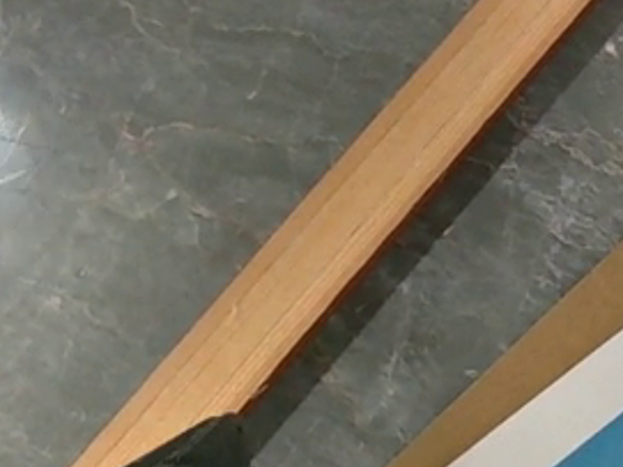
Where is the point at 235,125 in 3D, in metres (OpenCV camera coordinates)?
(-0.015, -0.023, 0.230)

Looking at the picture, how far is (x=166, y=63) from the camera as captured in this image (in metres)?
0.234

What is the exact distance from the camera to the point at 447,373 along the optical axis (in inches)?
8.54

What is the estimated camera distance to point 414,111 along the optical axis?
0.681ft

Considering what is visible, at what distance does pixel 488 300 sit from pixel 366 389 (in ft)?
0.110

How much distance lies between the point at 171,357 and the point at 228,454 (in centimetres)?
7.3

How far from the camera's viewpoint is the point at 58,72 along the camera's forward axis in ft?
0.770

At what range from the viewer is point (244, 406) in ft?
0.656

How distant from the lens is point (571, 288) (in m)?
0.218

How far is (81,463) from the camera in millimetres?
212

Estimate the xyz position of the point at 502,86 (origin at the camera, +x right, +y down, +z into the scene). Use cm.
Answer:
(4.0, -3.1, 20.7)

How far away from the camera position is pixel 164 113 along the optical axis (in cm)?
23.1

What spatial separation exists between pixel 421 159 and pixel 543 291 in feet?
0.139

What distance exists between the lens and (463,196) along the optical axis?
0.734 ft

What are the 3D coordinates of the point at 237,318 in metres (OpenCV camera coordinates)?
(-0.014, 0.017, 0.202)

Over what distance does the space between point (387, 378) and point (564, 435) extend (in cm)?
4.1

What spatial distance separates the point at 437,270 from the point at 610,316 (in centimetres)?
4.0

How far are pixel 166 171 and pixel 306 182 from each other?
0.030 meters
